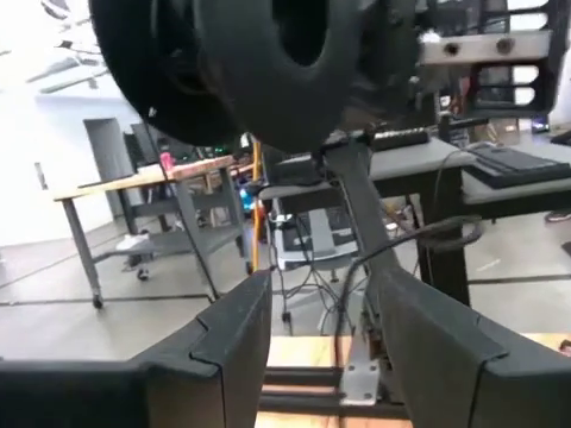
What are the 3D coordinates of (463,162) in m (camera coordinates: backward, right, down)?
(-0.754, 0.353, -0.102)

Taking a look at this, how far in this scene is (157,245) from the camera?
320.2 centimetres

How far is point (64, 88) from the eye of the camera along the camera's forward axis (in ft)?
16.886

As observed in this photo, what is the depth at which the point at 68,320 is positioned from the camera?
2.999 m

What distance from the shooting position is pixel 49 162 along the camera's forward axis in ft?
17.009

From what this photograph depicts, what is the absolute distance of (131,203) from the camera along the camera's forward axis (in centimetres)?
352.2

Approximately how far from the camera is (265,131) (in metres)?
0.086

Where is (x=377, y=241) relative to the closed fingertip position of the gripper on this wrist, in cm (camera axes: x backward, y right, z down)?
(-37.7, 10.4, 1.5)

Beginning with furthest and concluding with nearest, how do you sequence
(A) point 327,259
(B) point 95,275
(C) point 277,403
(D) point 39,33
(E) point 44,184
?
(E) point 44,184
(D) point 39,33
(B) point 95,275
(A) point 327,259
(C) point 277,403

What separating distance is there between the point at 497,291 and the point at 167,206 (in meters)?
2.650

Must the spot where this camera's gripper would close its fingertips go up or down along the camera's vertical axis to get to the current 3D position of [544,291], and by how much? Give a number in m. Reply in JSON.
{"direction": "down", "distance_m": 0.394}

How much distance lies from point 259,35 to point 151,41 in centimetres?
2.7

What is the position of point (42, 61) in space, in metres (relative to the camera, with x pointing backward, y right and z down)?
(-4.959, -3.102, -1.949)

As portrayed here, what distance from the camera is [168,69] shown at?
8.9 cm

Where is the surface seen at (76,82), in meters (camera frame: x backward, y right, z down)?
(-5.179, -2.781, -1.751)

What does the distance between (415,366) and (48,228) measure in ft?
19.924

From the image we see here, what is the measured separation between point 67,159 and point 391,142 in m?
5.284

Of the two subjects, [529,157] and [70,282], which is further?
[70,282]

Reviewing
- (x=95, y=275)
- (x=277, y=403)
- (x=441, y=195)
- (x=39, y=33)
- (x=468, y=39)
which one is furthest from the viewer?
(x=39, y=33)

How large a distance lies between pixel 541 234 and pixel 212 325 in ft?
10.661

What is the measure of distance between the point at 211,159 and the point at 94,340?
1.470 metres

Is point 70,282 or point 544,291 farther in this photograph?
point 70,282

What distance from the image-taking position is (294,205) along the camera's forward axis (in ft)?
2.842

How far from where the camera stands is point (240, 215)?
3343mm

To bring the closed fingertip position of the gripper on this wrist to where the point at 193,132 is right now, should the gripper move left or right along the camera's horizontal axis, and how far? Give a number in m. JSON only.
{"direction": "left", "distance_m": 0.036}

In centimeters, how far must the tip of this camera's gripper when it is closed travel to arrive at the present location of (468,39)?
12.0

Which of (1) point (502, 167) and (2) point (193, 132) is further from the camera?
(1) point (502, 167)
